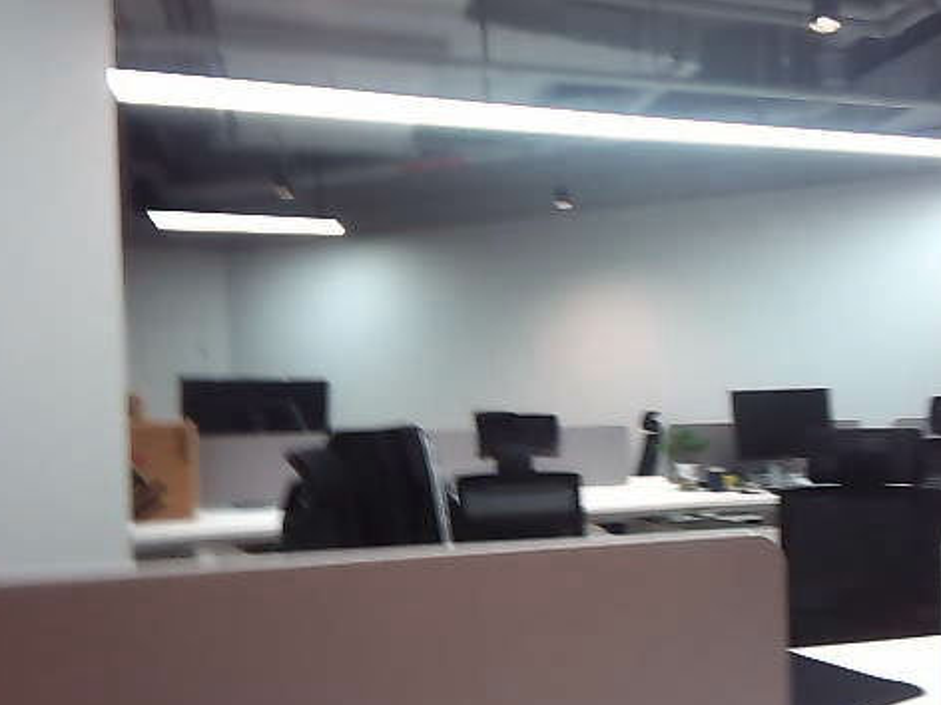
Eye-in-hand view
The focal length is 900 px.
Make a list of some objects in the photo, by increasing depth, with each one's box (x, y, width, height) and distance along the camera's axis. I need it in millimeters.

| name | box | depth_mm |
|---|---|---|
| black office chair | [283, 426, 168, 124] | 1861 |
| cardboard box | [130, 416, 69, 104] | 2823 |
| black office chair | [451, 472, 135, 70] | 3121 |
| black monitor | [474, 412, 86, 60] | 3244 |
| green potted plant | [666, 424, 44, 62] | 4022 |
| black monitor | [181, 378, 148, 56] | 4636 |
| linear ceiling light | [148, 209, 197, 28] | 6401 |

